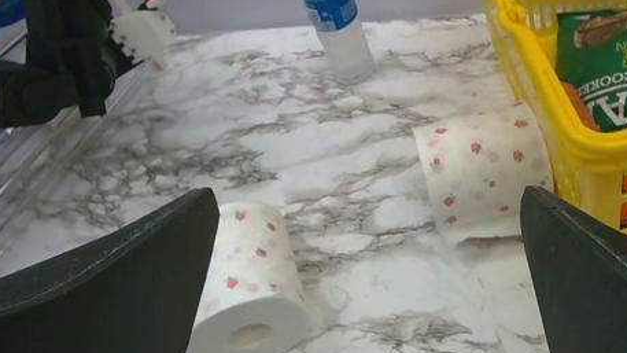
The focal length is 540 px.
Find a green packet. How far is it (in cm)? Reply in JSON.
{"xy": [609, 59], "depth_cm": 57.4}
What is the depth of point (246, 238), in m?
0.492
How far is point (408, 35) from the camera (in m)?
0.829
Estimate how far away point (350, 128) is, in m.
0.710
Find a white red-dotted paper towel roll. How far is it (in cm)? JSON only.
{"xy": [482, 158], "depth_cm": 49.5}
